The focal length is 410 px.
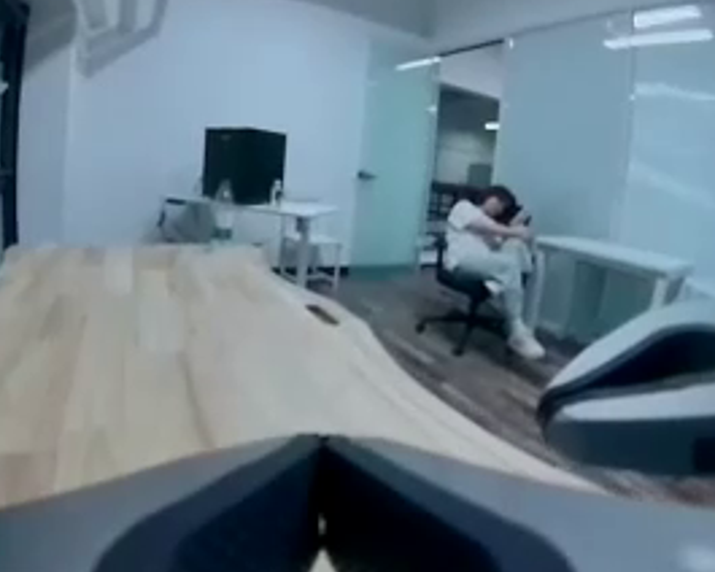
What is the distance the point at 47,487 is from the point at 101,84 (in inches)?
136.42

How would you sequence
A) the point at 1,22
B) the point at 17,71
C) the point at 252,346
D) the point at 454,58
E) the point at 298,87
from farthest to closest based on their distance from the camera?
the point at 454,58 > the point at 298,87 > the point at 17,71 > the point at 1,22 > the point at 252,346

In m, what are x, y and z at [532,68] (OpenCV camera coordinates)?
(1.617, -1.901, 3.227)

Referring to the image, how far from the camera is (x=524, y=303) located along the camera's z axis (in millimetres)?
2661

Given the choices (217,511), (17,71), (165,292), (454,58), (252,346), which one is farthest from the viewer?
(454,58)

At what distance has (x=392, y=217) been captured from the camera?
4375mm

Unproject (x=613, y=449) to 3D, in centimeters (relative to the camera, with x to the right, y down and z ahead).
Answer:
(9.8, 6.4, 14.1)

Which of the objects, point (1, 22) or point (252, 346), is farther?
point (1, 22)

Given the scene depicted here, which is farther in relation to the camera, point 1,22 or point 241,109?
point 241,109

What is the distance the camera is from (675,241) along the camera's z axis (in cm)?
242.8

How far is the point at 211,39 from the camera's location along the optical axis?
301.3 cm

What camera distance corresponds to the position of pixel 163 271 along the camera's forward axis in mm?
982

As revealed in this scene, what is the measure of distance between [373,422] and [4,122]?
2.406 metres

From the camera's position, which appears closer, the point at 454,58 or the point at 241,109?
the point at 241,109

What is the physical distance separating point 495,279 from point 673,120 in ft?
5.685

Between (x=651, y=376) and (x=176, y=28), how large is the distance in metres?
3.861

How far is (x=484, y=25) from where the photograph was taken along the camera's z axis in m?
3.535

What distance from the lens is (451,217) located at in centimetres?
293.7

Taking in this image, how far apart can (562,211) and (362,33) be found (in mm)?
2648

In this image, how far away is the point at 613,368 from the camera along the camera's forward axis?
17.0 cm

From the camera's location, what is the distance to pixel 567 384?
0.172 meters

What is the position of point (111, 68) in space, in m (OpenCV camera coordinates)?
(-1.989, -1.753, 2.659)

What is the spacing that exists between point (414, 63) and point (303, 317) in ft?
13.938
